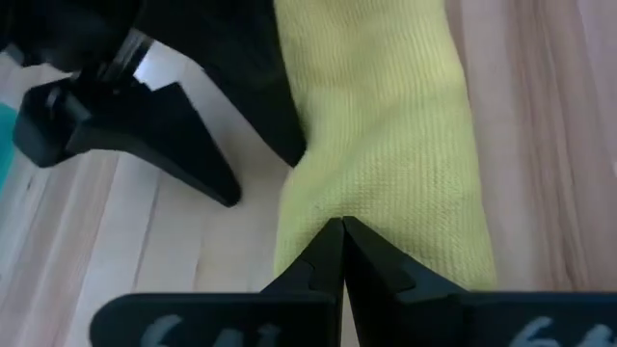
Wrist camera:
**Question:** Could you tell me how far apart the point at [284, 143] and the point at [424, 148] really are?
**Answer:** About 5.4 cm.

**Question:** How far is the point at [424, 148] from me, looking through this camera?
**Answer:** About 10.6 cm.

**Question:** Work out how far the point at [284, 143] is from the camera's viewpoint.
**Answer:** About 12.7 cm.

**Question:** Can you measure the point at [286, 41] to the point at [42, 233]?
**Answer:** About 22.4 cm.

